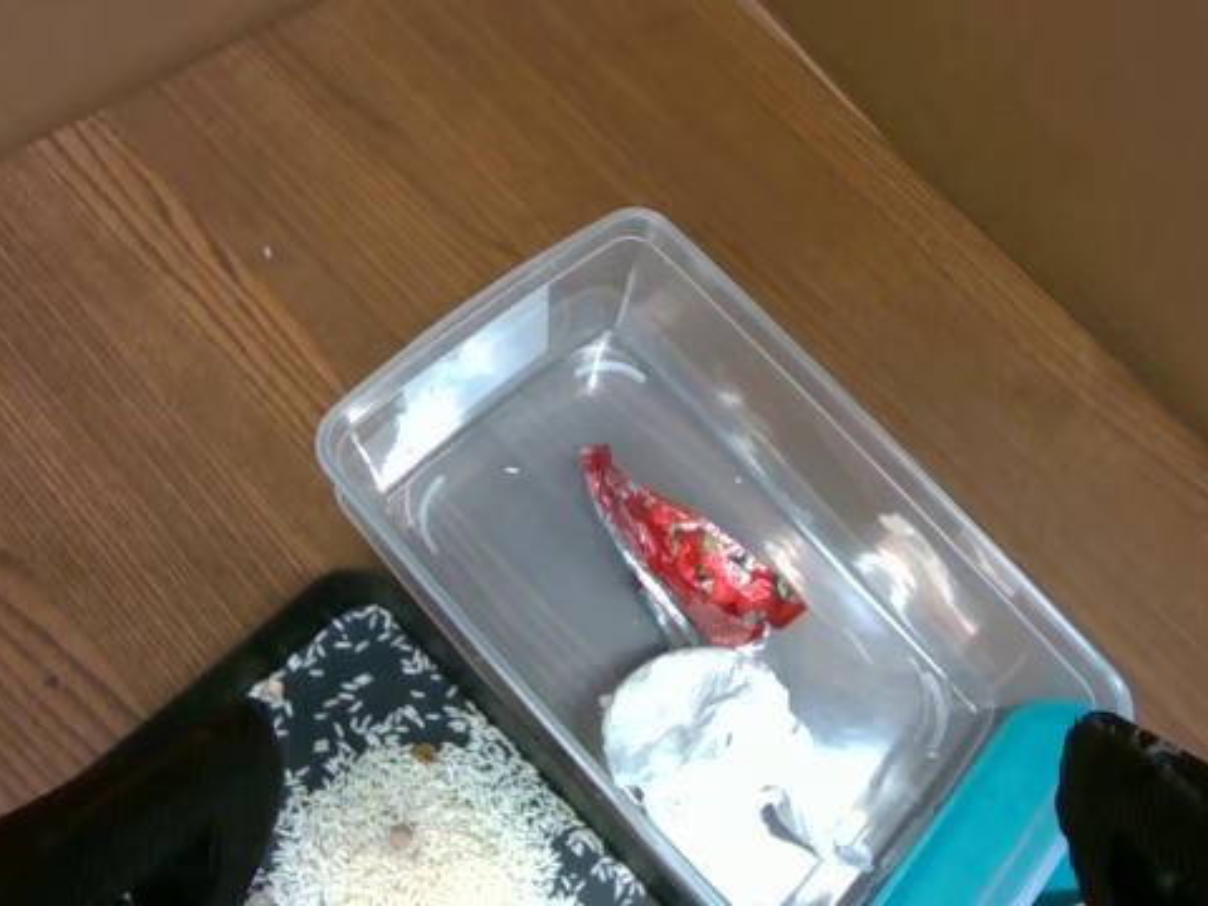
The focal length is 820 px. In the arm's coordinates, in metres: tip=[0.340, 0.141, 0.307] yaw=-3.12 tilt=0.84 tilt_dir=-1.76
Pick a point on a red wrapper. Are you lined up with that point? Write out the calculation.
Red wrapper: at (698, 567)
Where the gripper would land if it went straight down: (518, 754)
Error right in the picture ≈ 0.080 m
Error up in the picture ≈ 0.087 m
Picture right, in the arm's axes = (cos(yaw), sin(yaw)) = (cos(-3.12), sin(-3.12)) = (-1.000, -0.022)
Picture up, in the arm's axes = (-sin(yaw), cos(yaw)) = (0.022, -1.000)
Move = error right · picture right + error up · picture up = 0.080 · (-1.000, -0.022) + 0.087 · (0.022, -1.000) = (-0.078, -0.089) m
Goal = tip + move = (0.340, 0.141) + (-0.078, -0.089) = (0.262, 0.052) m
Distance to move = √((-0.078)² + (-0.089)²) = 0.118 m
Lined up (within 0.02 m)? 0.118 ≥ 0.02, so no
